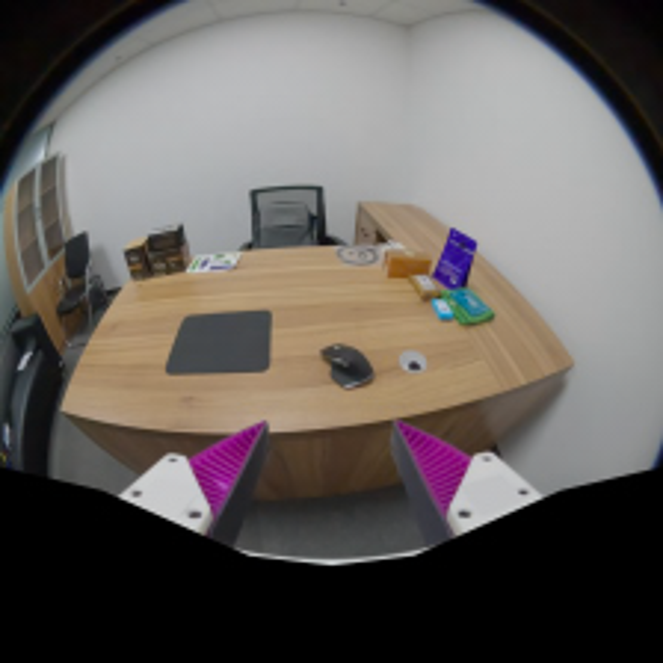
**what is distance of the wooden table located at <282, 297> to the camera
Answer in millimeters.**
Approximately 735mm.

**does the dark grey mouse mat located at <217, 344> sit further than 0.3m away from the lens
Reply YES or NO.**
YES.

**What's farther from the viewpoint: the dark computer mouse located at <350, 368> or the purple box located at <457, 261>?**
The purple box.

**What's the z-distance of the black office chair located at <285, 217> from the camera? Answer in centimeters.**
Approximately 127cm.

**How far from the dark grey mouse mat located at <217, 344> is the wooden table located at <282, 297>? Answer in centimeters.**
Approximately 24cm.

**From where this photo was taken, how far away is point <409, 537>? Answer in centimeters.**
Approximately 80cm.

